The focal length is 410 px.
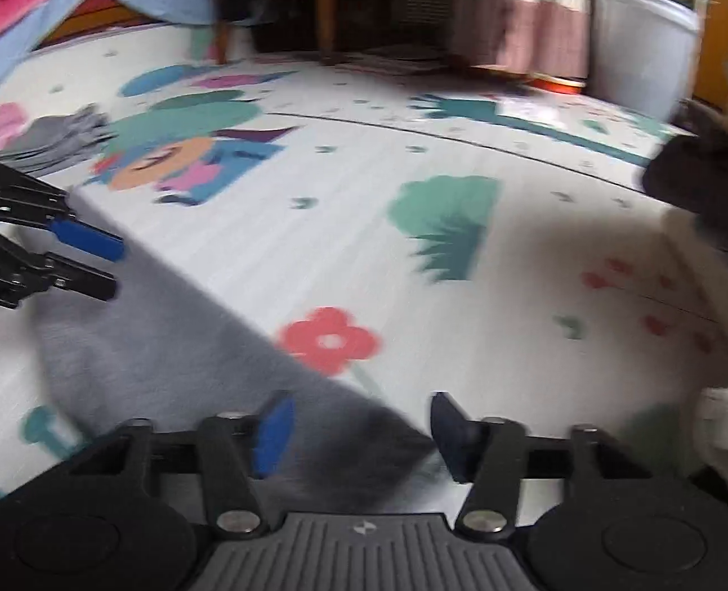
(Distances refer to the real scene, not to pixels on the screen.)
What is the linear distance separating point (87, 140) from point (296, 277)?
1.545 feet

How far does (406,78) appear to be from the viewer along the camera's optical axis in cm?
87.5

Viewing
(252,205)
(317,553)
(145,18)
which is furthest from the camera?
(145,18)

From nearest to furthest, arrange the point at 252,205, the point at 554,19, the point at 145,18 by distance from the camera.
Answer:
1. the point at 252,205
2. the point at 554,19
3. the point at 145,18

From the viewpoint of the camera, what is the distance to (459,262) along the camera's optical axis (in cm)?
32.9

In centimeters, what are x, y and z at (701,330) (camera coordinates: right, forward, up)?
(29.1, 27.3, -2.9)

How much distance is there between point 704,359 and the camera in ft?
0.816

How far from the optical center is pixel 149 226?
36.5 cm

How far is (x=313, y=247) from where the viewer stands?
1.108ft

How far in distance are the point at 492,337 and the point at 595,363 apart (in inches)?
2.97

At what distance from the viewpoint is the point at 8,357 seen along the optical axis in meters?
0.230

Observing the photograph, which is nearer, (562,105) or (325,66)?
(562,105)

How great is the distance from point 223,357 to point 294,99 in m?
0.625

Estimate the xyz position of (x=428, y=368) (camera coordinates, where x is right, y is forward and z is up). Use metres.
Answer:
(0.039, 0.247, -0.044)

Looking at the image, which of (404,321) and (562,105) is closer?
(404,321)

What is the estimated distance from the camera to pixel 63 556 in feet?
0.127

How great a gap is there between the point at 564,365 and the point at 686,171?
0.686 ft

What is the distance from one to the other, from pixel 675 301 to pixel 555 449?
32.7cm

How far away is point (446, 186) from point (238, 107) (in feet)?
1.500

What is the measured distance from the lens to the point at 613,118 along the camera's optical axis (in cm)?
79.6

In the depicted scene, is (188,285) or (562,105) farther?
(562,105)

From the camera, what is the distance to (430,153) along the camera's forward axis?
0.502 m

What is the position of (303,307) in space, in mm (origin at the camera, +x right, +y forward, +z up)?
(-41, 284, -8)
